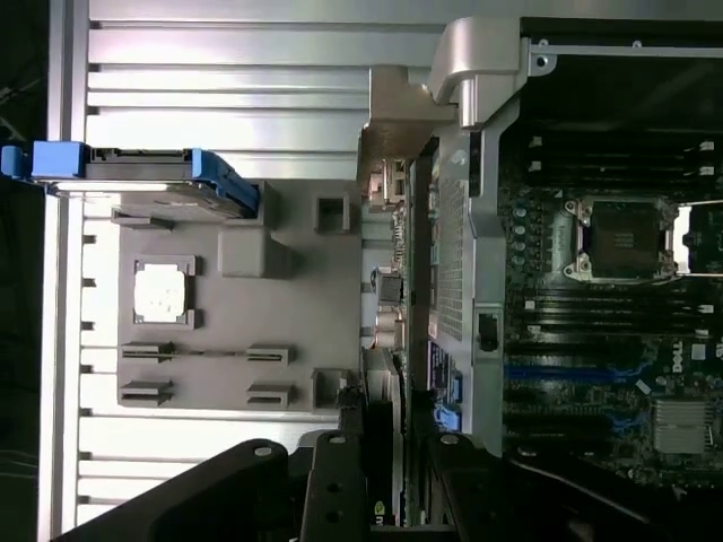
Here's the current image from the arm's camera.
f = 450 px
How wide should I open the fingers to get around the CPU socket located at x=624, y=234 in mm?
Approximately 82 mm
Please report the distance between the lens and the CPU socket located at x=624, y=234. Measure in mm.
Approximately 378 mm
